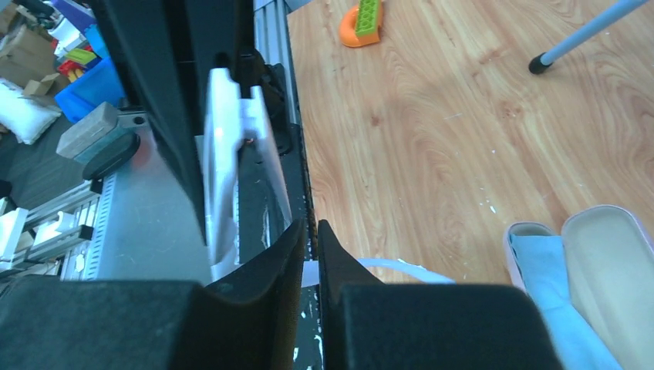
the light blue cloth near column 584, row 354 lateral side - right
